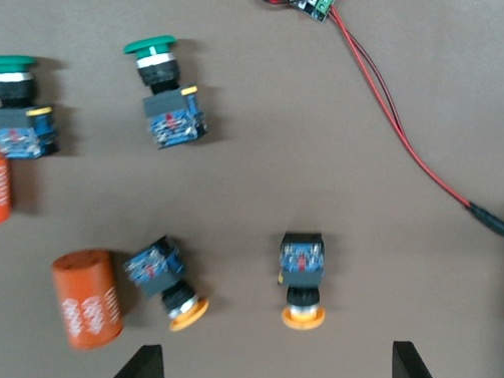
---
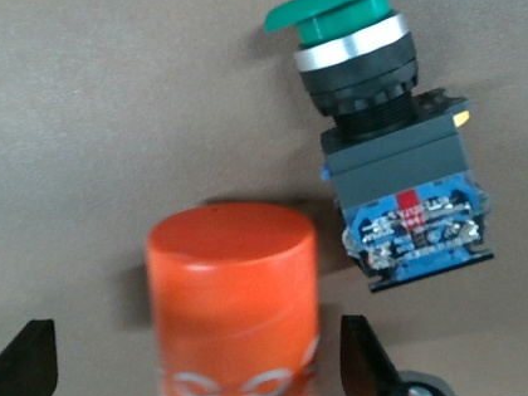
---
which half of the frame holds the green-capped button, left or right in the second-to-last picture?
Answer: left
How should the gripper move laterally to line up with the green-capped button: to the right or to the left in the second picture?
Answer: right
